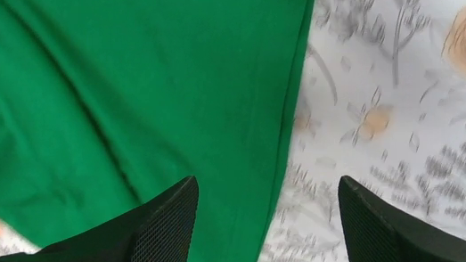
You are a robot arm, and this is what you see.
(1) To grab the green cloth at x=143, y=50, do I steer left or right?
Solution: left
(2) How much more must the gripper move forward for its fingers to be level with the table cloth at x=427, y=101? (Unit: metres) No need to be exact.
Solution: around 0.05 m
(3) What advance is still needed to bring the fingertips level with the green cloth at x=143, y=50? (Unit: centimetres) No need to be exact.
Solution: around 9 cm
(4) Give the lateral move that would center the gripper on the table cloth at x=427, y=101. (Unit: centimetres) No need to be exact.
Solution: right by 8 cm
